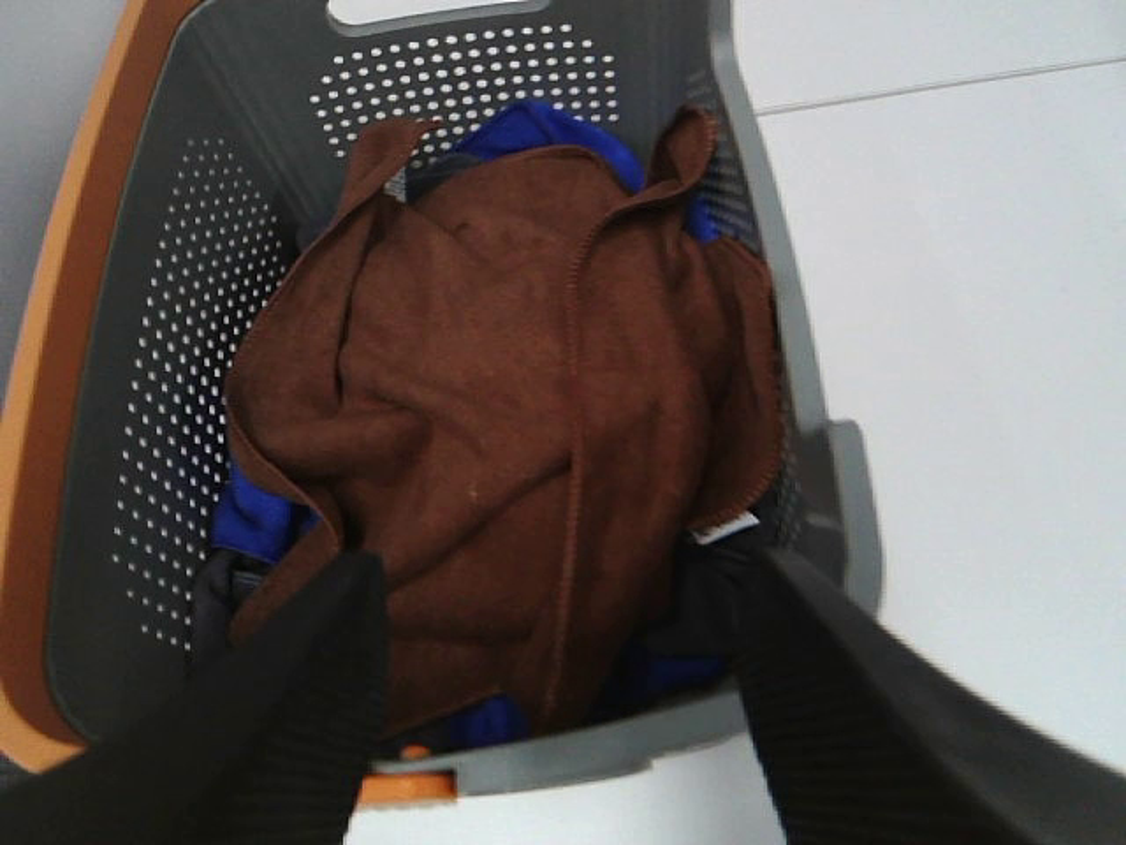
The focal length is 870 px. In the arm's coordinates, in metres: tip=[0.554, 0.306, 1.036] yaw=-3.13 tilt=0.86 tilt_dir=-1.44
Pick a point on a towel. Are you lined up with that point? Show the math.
Towel: at (511, 425)
Going straight down, the gripper lands at: (607, 718)
Offset right in the picture ≈ -0.039 m
Offset up in the picture ≈ 0.114 m
Picture right, in the arm's axes = (cos(yaw), sin(yaw)) = (cos(-3.13), sin(-3.13)) = (-1.000, -0.012)
Picture up, in the arm's axes = (-sin(yaw), cos(yaw)) = (0.012, -1.000)
Move = offset right × picture right + offset up × picture up = -0.039 × (-1.000, -0.012) + 0.114 × (0.012, -1.000) = (0.040, -0.114) m
New position = tip + move = (0.554, 0.306) + (0.040, -0.114) = (0.594, 0.192) m
Length of the move = √(0.040² + (-0.114)²) = 0.121 m
Lined up (within 0.02 m)? 0.121 ≥ 0.02, so no
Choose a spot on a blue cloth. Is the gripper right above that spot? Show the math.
Blue cloth: at (530, 134)
Going straight down, the gripper lands at: (607, 718)
Offset right in the picture ≈ -0.045 m
Offset up in the picture ≈ 0.334 m
Picture right, in the arm's axes = (cos(yaw), sin(yaw)) = (cos(-3.13), sin(-3.13)) = (-1.000, -0.012)
Picture up, in the arm's axes = (-sin(yaw), cos(yaw)) = (0.012, -1.000)
Move = offset right × picture right + offset up × picture up = -0.045 × (-1.000, -0.012) + 0.334 × (0.012, -1.000) = (0.049, -0.333) m
New position = tip + move = (0.554, 0.306) + (0.049, -0.333) = (0.603, -0.027) m
Length of the move = √(0.049² + (-0.333)²) = 0.337 m
Lined up (within 0.02 m)? 0.337 ≥ 0.02, so no
